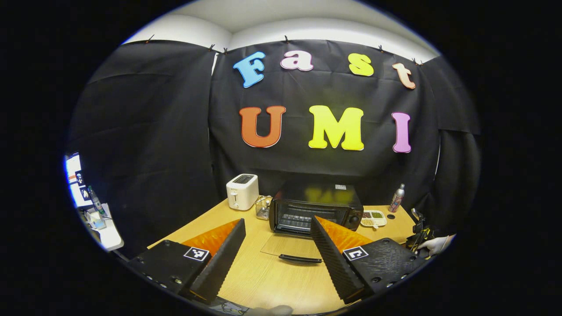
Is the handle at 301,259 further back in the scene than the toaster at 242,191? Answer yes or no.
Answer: no
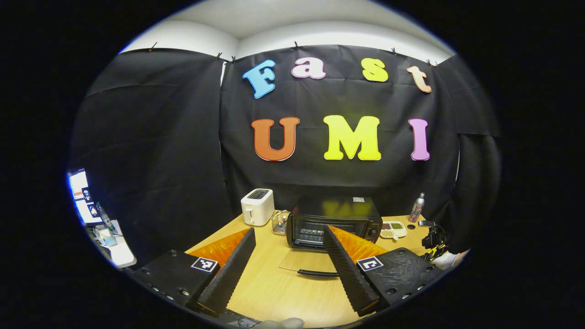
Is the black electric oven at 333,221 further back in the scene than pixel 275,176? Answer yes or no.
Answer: no
